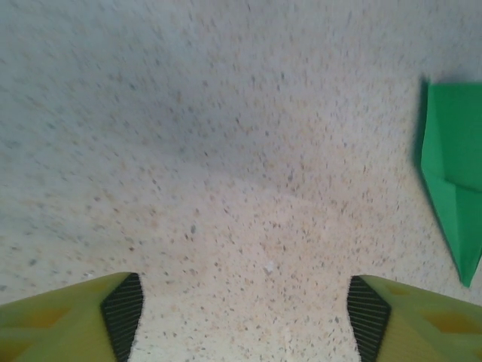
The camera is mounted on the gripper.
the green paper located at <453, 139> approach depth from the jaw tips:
20.0 centimetres
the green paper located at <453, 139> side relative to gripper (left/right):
right
